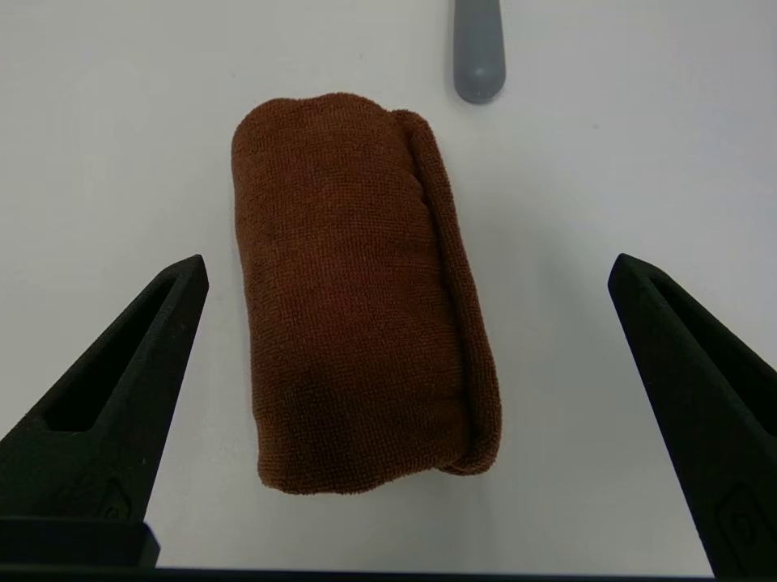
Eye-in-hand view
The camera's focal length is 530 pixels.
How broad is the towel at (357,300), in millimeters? 74 millimeters
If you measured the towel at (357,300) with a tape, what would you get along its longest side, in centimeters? 12.9 centimeters
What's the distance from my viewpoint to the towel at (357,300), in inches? 6.2 inches
